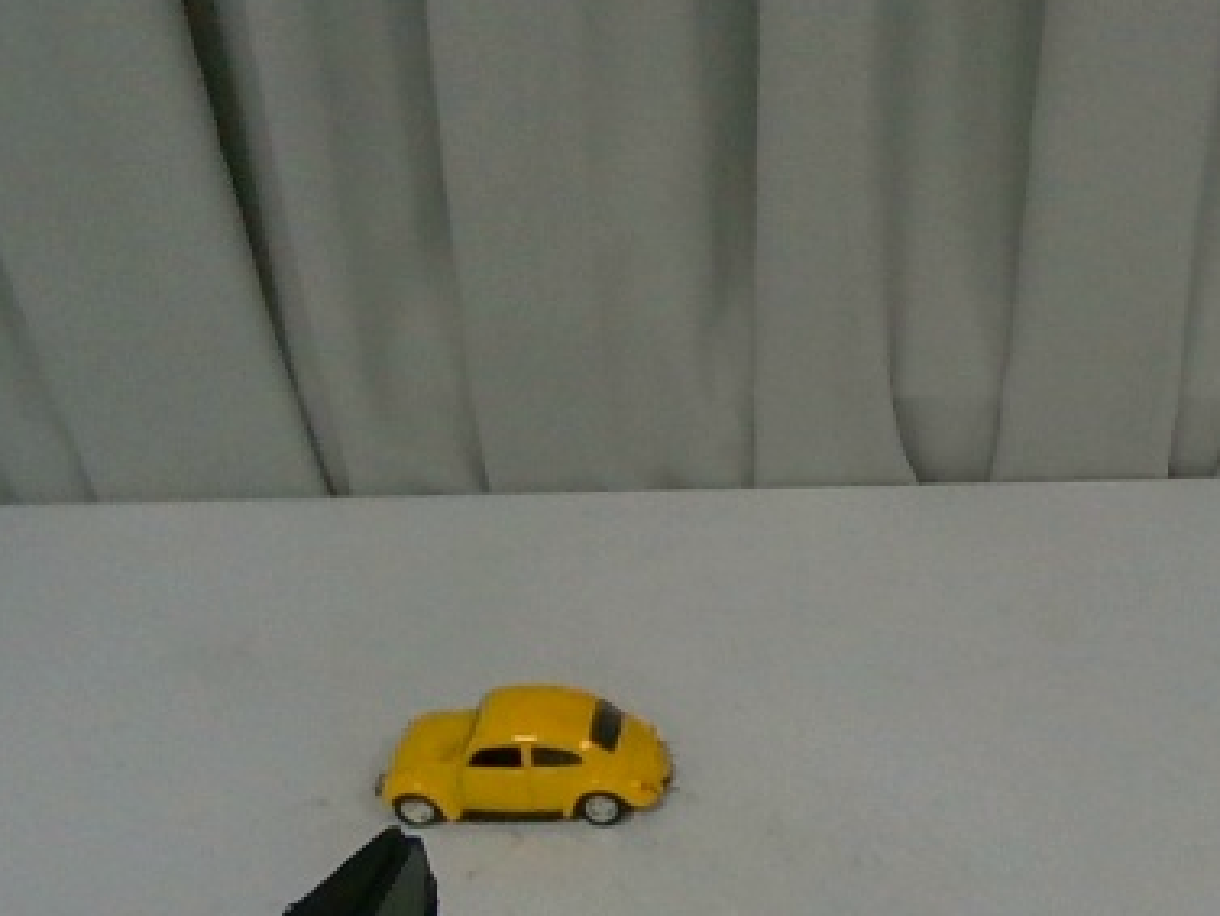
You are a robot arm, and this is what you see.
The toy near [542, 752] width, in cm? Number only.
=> 5
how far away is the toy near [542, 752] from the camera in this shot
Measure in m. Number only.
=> 0.45
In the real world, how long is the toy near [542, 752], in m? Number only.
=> 0.10
